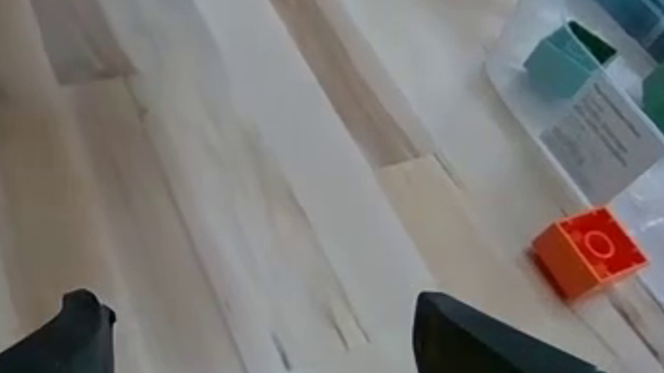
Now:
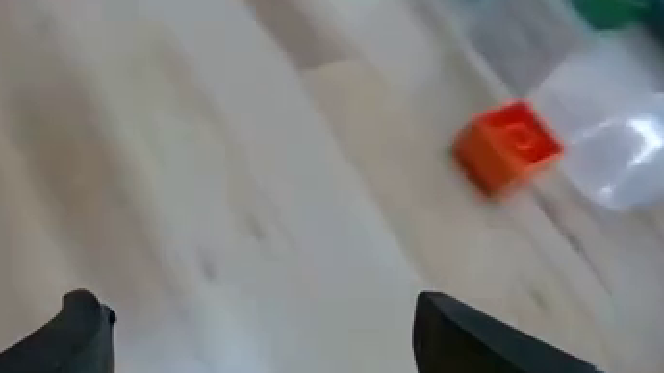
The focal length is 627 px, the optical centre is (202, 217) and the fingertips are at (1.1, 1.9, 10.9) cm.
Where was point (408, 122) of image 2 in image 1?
[484, 224]
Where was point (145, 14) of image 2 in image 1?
[233, 105]
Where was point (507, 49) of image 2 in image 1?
[585, 155]
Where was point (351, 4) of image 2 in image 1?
[428, 105]
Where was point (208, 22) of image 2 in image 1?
[291, 115]
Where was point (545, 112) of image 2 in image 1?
[627, 221]
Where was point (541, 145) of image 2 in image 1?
[622, 254]
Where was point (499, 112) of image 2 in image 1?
[578, 219]
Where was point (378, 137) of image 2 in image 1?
[454, 237]
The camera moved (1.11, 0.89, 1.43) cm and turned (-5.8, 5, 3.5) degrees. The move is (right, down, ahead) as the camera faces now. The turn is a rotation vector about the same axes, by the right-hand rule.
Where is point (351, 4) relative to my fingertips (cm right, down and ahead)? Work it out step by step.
Same point in image 1: (428, 105)
Lens distortion: small
Corrected for the turn = (428, 105) rotated by (5.8, -5, -3.5) degrees = (363, 30)
Parallax in y = 30 - 4 = 26 px
Pixels from centre = 30 - 217 = -187 px
Depth = (focal length * move down - pixels from centre * move ahead) / parallax = (627 * 0.89 - (-187) * 1.43) / 26 = (558.03 - (-267.41)) / 26 = 825.44 / 26 = 31.7 cm
Right of the camera = (x - centre x) * depth / focal length = (351 - 202) * 31.7 / 627 = 7.5 cm
Down from the camera = (y - centre y) * depth / focal length = (4 - 217) * 31.7 / 627 = -10.8 cm
From the fingertips = (right, down, depth) - fingertips = (7.5, -10.8, 31.7) - (1.1, 1.9, 10.9) = (6.4, -12.7, 20.8) cm
Between the fingers? no
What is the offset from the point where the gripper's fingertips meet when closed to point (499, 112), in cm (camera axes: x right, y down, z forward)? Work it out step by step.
Same point in image 1: (578, 219)
Lens distortion: small
Corrected for the turn = (578, 219) rotated by (5.8, -5, -3.5) degrees = (507, 136)
Parallax in y = 136 - 112 = 24 px
Pixels from centre = 136 - 217 = -81 px
Depth = (focal length * move down - pixels from centre * move ahead) / parallax = (627 * 0.89 - (-81) * 1.43) / 24 = (558.03 - (-115.83)) / 24 = 673.86 / 24 = 28.1 cm
Right of the camera = (x - centre x) * depth / focal length = (499 - 202) * 28.1 / 627 = 13.3 cm
Down from the camera = (y - centre y) * depth / focal length = (112 - 217) * 28.1 / 627 = -4.7 cm
From the fingertips = (right, down, depth) - fingertips = (13.3, -4.7, 28.1) - (1.1, 1.9, 10.9) = (12.2, -6.6, 17.2) cm
Between the fingers? no
